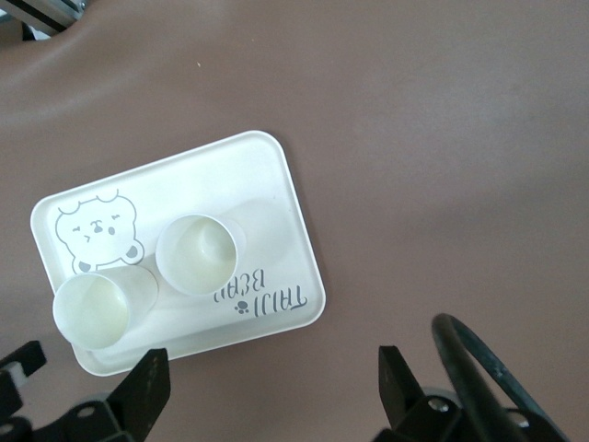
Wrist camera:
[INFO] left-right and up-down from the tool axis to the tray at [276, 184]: left 0.9 cm, then up 7.4 cm
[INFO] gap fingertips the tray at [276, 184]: 24.9 cm
